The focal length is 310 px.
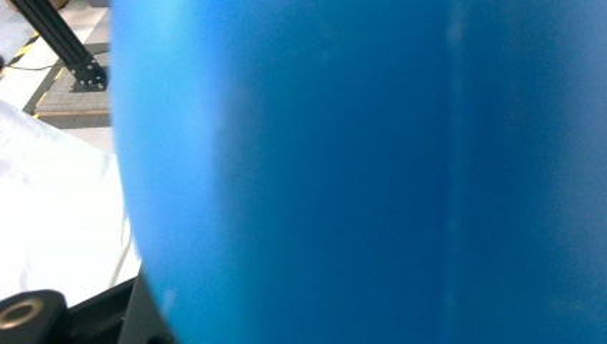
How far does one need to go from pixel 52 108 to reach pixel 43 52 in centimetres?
53.6

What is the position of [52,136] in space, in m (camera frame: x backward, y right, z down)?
(-0.364, -0.296, -0.041)

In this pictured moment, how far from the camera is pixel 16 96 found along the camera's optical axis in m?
1.427

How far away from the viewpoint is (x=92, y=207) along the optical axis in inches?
13.76

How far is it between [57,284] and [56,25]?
4.491ft

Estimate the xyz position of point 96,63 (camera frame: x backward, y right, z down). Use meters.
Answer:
(-1.408, -0.941, -0.490)

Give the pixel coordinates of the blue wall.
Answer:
(358,172)

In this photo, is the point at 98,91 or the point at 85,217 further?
the point at 98,91

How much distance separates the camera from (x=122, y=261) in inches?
13.39

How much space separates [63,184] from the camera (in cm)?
34.5

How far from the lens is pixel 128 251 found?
0.350m

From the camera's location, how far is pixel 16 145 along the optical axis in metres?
0.333

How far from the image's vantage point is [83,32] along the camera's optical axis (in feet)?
5.620

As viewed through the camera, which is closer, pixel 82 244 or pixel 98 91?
pixel 82 244

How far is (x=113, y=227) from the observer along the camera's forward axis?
35.0 centimetres

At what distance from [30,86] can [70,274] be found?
1652mm

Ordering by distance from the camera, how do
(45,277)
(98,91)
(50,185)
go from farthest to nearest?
(98,91)
(50,185)
(45,277)

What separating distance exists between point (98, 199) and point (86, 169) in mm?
43
